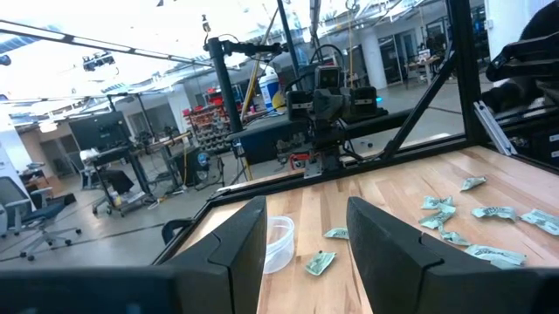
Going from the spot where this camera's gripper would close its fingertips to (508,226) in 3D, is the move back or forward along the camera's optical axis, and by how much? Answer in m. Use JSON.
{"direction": "forward", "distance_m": 0.197}

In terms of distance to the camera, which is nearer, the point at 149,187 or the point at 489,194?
the point at 489,194

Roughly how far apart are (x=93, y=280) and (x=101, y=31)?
13.269ft

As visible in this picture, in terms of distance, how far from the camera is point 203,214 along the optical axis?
0.586 meters

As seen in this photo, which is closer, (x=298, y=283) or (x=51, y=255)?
(x=298, y=283)

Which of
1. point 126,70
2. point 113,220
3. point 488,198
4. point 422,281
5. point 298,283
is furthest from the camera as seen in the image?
point 126,70

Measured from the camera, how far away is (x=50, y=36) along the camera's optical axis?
2924mm

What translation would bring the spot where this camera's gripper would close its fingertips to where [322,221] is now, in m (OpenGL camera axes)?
(0.051, -0.075, -0.318)

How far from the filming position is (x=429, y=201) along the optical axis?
1.282 feet

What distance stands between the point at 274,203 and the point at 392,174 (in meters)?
0.220

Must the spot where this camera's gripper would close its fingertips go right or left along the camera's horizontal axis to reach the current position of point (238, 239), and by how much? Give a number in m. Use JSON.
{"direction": "left", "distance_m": 0.021}

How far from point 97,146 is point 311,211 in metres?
3.542

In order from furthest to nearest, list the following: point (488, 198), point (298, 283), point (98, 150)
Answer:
1. point (98, 150)
2. point (488, 198)
3. point (298, 283)

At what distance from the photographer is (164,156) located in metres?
3.440

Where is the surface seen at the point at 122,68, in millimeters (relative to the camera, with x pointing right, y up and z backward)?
(-2168, 1246, -3818)

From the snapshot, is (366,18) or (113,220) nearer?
(113,220)

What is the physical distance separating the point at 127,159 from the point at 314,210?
3.488 m

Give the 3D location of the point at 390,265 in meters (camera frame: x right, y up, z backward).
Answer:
(0.028, -0.027, -0.072)

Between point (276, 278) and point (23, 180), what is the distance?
4.740 meters

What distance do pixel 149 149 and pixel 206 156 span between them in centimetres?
76.9

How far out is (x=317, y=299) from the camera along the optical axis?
0.297 metres

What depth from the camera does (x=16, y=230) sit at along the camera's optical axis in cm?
315.5

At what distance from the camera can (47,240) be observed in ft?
9.716

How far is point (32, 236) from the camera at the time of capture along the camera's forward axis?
3.172m

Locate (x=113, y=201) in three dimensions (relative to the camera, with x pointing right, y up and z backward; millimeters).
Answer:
(-2035, -500, -3400)

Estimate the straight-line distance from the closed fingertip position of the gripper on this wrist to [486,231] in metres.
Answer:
0.301

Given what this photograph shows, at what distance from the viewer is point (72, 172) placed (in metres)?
3.995
